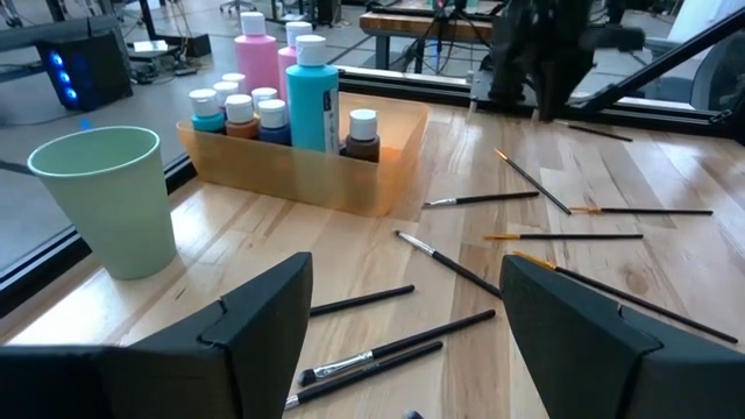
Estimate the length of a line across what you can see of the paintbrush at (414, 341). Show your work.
Physical size ≈ 15.2 cm
Edges: (298, 380), (495, 314)
Size in pixels = √((495 - 298)² + (380 - 314)²) = 208 px
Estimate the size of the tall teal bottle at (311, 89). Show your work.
Physical size ≈ 10.3 cm
Edges: (311, 35), (313, 149)
Size in pixels = √((313 - 311)² + (149 - 35)²) = 114 px
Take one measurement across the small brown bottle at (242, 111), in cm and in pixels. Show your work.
Physical size ≈ 4.3 cm
Edges: (242, 94), (242, 137)
Size in pixels = 137 - 94 = 43 px
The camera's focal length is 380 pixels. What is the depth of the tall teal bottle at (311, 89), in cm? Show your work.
Distance = focal length · physical size / size in pixels = 380 · 10.3 / 114 = 34.3 cm
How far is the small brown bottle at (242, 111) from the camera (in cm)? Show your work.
Distance = focal length · physical size / size in pixels = 380 · 4.3 / 43 = 38.0 cm
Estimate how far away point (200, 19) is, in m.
4.795
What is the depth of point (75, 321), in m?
0.274
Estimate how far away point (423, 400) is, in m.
0.233
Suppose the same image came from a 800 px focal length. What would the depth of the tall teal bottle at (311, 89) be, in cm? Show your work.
Distance = focal length · physical size / size in pixels = 800 · 10.3 / 114 = 72.3 cm
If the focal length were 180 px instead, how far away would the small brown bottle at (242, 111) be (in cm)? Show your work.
Distance = focal length · physical size / size in pixels = 180 · 4.3 / 43 = 18.0 cm
